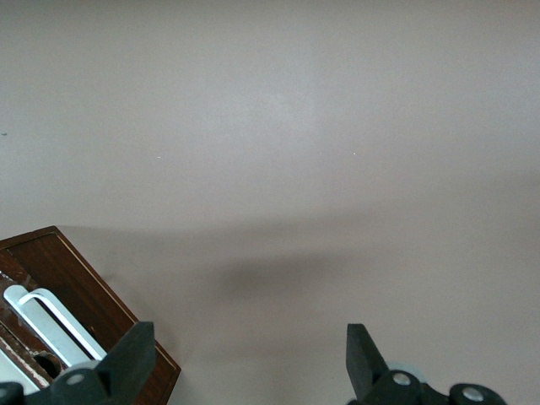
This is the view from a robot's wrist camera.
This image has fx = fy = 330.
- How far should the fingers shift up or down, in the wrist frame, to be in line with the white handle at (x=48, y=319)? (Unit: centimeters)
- Looks like 13.3 cm down.
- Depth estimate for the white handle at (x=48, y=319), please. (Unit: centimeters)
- Roughly 41.7 cm from the viewpoint.
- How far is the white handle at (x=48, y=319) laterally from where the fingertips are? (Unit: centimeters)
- I'd say 27.4 cm to the left.
